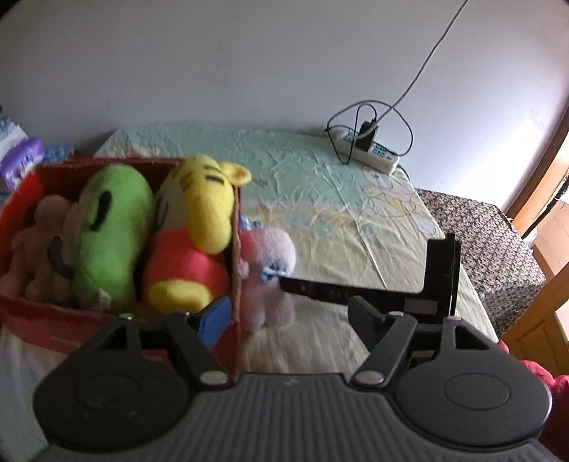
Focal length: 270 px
range to point (154, 81): 0.487 meters.
deeper of point (228, 114) and point (400, 323): Point (228, 114).
point (102, 94) depth (from camera): 0.463 meters.
3D distance between point (154, 81) and point (228, 114): 0.215 meters.
distance camera to point (384, 243): 0.438 meters.
less depth (point (437, 266) vs point (379, 326)): Point (379, 326).
direct distance point (384, 243)–point (400, 323): 0.366 meters.
